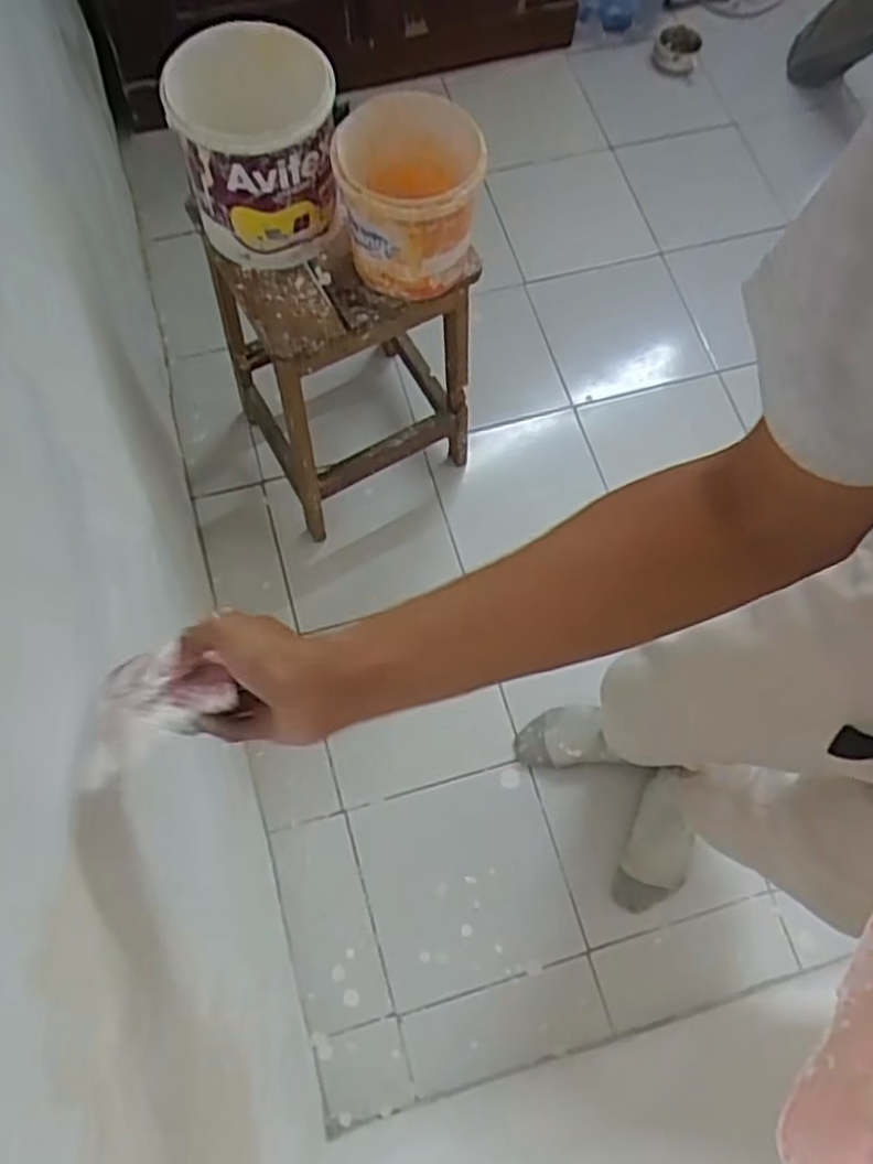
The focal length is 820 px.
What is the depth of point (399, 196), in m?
0.863
